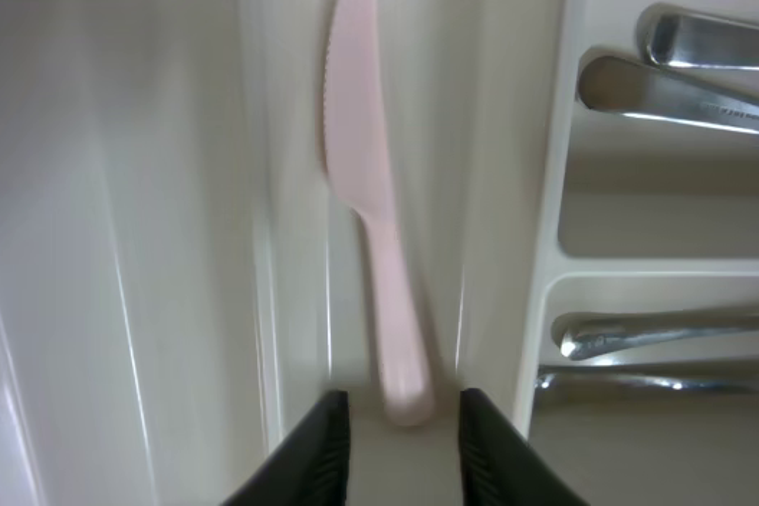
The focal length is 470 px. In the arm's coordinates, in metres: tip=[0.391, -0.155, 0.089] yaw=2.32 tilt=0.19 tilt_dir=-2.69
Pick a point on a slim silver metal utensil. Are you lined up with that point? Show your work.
Slim silver metal utensil: at (692, 39)
Where the gripper would land: (393, 270)
Gap right in the picture ≈ 0.107 m
Gap up in the picture ≈ 0.086 m
Picture right, in the arm's axes = (cos(yaw), sin(yaw)) = (cos(2.32), sin(2.32)) = (-0.681, 0.732)
Picture up, in the arm's axes = (-sin(yaw), cos(yaw)) = (-0.732, -0.681)
Move = gap right × picture right + gap up × picture up = 0.107 × (-0.681, 0.732) + 0.086 × (-0.732, -0.681) = (-0.136, 0.020) m
New position = tip + move = (0.391, -0.155) + (-0.136, 0.020) = (0.255, -0.135) m
Distance to move = √((-0.136)² + 0.020²) = 0.137 m
Lined up (within 0.02 m)? 0.137 ≥ 0.02, so no
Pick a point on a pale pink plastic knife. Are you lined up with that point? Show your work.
Pale pink plastic knife: at (354, 104)
Where the gripper would land: (393, 270)
Gap right in the picture ≈ -0.014 m
Gap up in the picture ≈ 0.062 m
Picture right, in the arm's axes = (cos(yaw), sin(yaw)) = (cos(2.32), sin(2.32)) = (-0.681, 0.732)
Picture up, in the arm's axes = (-sin(yaw), cos(yaw)) = (-0.732, -0.681)
Move = gap right × picture right + gap up × picture up = -0.014 × (-0.681, 0.732) + 0.062 × (-0.732, -0.681) = (-0.036, -0.052) m
New position = tip + move = (0.391, -0.155) + (-0.036, -0.052) = (0.355, -0.207) m
Distance to move = √((-0.036)² + (-0.052)²) = 0.063 m
Lined up (within 0.02 m)? 0.063 ≥ 0.02, so no
